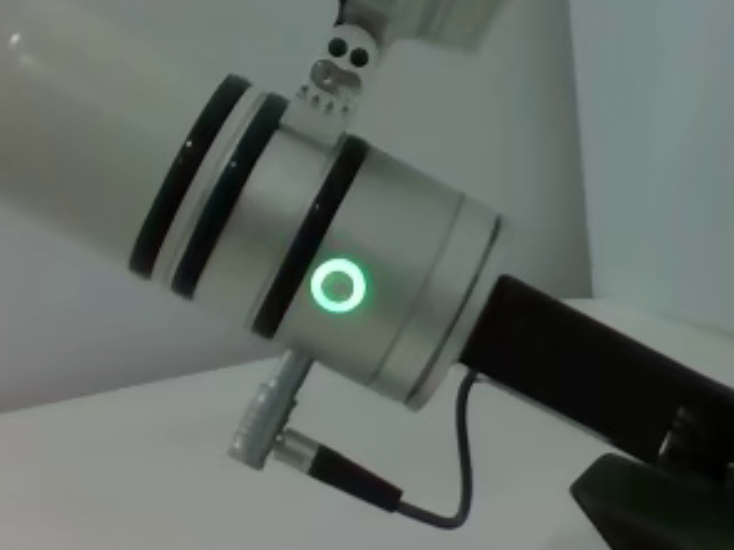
Quick one: depth of the point at [673, 130], in inches? Roughly is fine. about 32 inches
I'd like the distance from the camera to the point at [105, 289]. (Unit: inches) Roughly is fine. about 31 inches
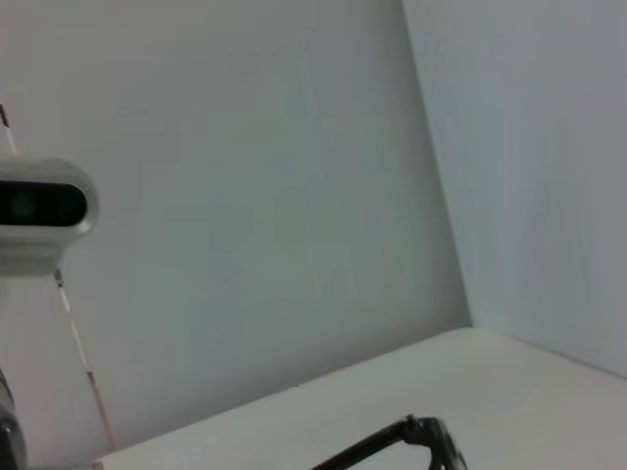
Quick one: depth of the point at [434, 82], in inches? Roughly is fine. about 31 inches
I'd like the distance from the camera to the point at [154, 373]. (Unit: inches) Roughly is fine. about 29 inches
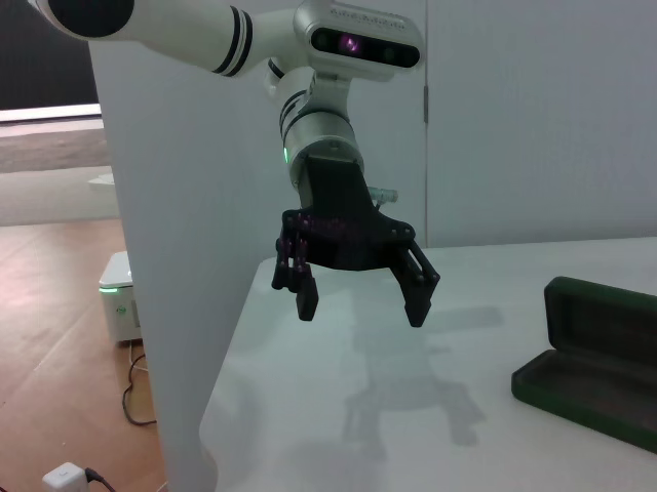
Quick one: depth of the point at [233, 394], in inches? Roughly is fine. about 19 inches
I'd like the distance from the camera to the case seen at [595, 359]. (Unit: inches) Roughly is fine. about 19 inches
